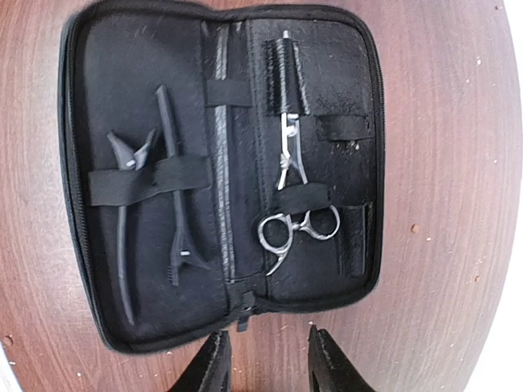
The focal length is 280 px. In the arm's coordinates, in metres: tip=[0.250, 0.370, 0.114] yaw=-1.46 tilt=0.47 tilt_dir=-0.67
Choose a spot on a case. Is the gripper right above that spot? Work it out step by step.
Case: at (173, 89)
Spot straight below the gripper: (223, 266)
Gap right in the image ≈ -0.029 m
Gap up in the image ≈ 0.113 m
Image right, in the arm's axes = (cos(yaw), sin(yaw)) = (cos(-1.46), sin(-1.46)) = (0.111, -0.994)
Image up, in the arm's axes = (-sin(yaw), cos(yaw)) = (0.994, 0.111)
Move = gap right × image right + gap up × image up = -0.029 × (0.111, -0.994) + 0.113 × (0.994, 0.111) = (0.109, 0.041) m
Goal = tip + move = (0.250, 0.370) + (0.109, 0.041) = (0.359, 0.411) m
Length of the move = √(0.109² + 0.041²) = 0.116 m
Lined up (within 0.02 m)? 0.116 ≥ 0.02, so no
